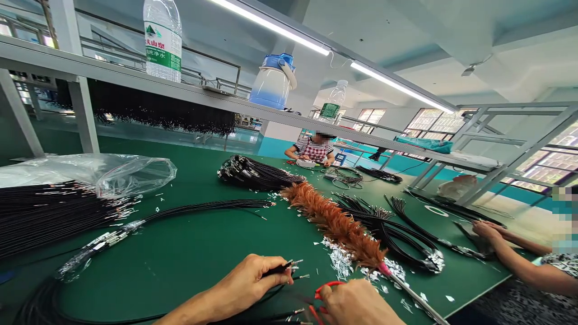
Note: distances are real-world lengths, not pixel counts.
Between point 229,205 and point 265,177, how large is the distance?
200 millimetres

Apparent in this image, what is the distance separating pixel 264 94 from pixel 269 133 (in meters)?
1.58

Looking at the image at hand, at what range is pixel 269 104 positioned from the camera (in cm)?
44.6

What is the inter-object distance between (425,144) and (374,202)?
56.5cm

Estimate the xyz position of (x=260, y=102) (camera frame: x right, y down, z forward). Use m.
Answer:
(-0.077, -0.245, 0.439)

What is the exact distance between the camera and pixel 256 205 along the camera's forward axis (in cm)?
54.4

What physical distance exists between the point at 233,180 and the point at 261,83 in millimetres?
511

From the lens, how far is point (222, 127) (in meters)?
1.79

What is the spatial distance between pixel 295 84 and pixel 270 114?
0.17 meters

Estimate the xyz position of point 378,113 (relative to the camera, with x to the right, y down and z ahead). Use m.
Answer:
(5.077, -3.496, 7.684)

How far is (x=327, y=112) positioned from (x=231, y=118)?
1678 millimetres

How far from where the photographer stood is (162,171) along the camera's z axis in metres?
0.64

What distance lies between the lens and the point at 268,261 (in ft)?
0.75

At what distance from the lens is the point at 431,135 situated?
563.1 centimetres

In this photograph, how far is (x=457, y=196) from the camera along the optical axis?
1.41 m

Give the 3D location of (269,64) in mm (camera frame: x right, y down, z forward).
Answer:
(-44, -359, 390)

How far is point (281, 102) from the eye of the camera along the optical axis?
454 millimetres

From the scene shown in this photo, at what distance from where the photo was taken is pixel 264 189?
704 mm
